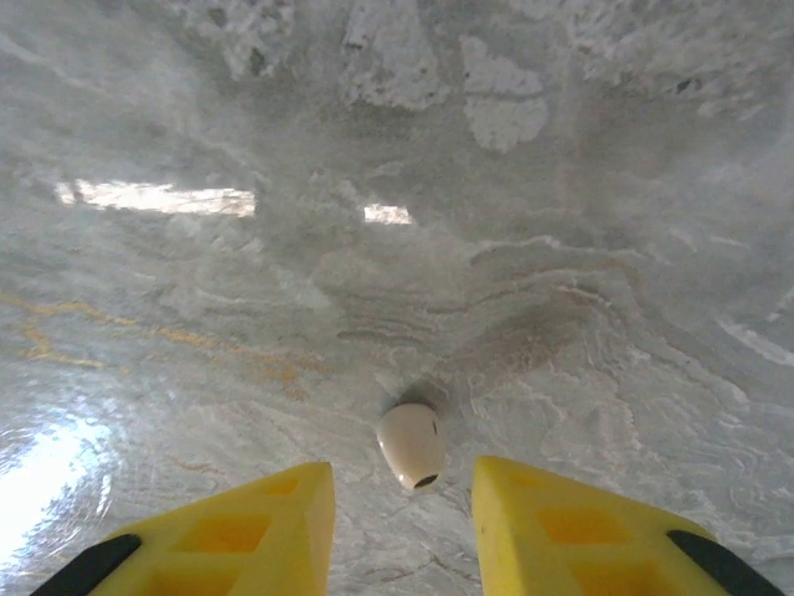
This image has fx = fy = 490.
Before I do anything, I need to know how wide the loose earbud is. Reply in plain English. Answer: Close to 0.5 inches.
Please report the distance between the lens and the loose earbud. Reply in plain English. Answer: Depth: 4.1 inches.
